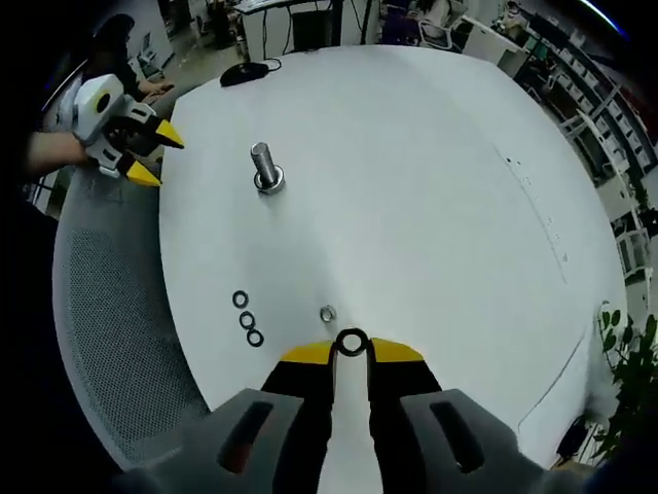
estimated depth of point (203, 355) - 186 mm.
point (521, 175) → the computer mouse at (245, 72) length - 606 mm.
viewer distance to the computer mouse at (245, 72) - 321 mm.
point (521, 175) compared to point (209, 298), nearer - Point (209, 298).
dist point (203, 355) to point (219, 273) - 102 mm.
distance from camera to point (219, 273) - 217 mm.
point (455, 347)/point (430, 119) farther from lens - Point (430, 119).
